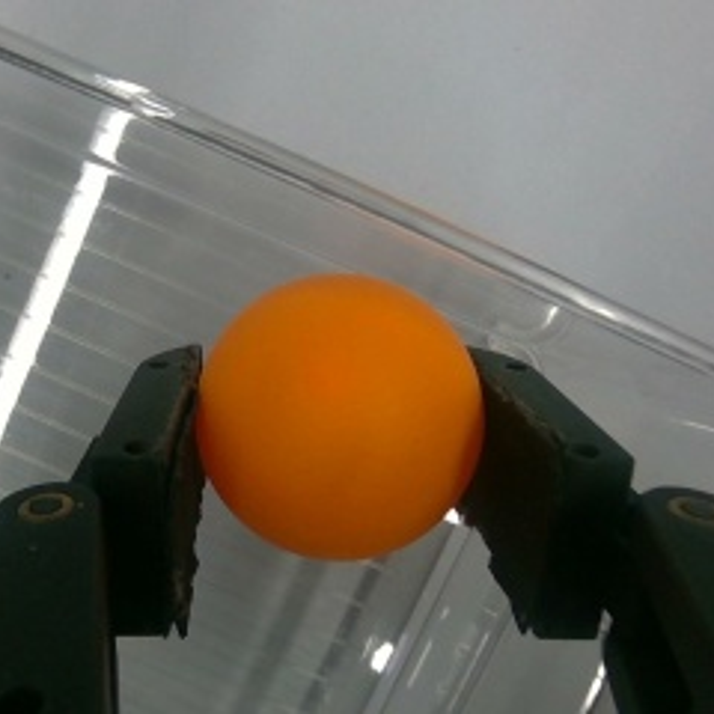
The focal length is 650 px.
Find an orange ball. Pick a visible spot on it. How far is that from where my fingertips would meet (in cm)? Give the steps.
Where the fingertips would meet: at (328, 400), depth ≈ 11.4 cm
Orange ball: at (340, 400), depth ≈ 7.1 cm
Forward = object depth − fingertip depth = 7.1 − 11.4 = -4.3 cm
Right of the fingertips ≈ -0.2 cm
Down from the fingertips ≈ -0.3 cm
Distance = √(forward² + right² + down²) = √((-4.3)² + (-0.2)² + (-0.3)²) = 4.3 cm
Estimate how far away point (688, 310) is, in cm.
14.7
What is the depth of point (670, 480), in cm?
15.2
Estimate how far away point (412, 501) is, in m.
0.07
